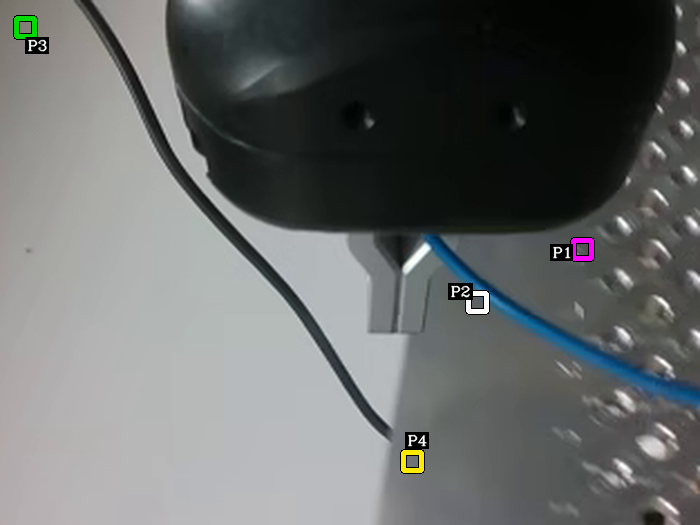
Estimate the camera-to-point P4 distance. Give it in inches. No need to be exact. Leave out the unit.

8

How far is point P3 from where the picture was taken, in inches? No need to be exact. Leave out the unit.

57

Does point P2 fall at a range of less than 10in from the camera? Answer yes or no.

yes

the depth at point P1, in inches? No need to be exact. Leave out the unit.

9

